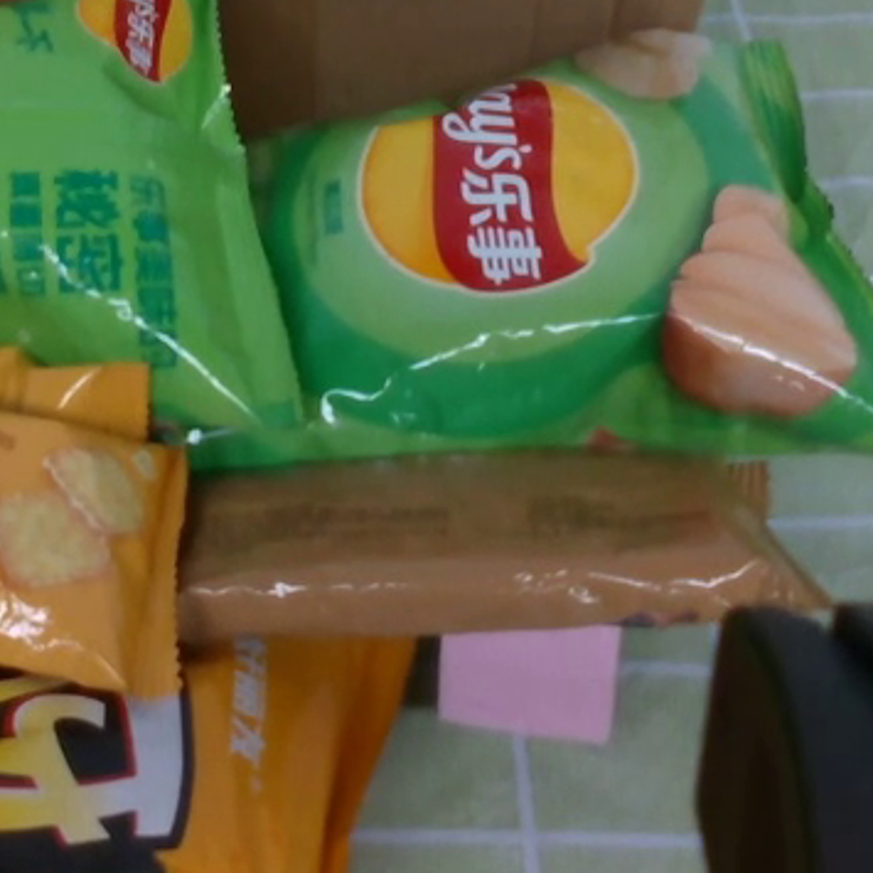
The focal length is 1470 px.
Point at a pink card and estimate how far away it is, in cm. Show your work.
Location: (512, 682)
Endpoints: (442, 677), (616, 686)
Size in the image = sqrt((616 - 442)**2 + (686 - 677)**2) = 174 px
True size ~ 3.6 cm
Distance = focal length * true size / size in the image = 1470 * 3.6 / 174 = 30.4 cm
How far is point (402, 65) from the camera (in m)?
0.407
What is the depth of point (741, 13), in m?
0.502
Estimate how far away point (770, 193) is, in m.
0.337
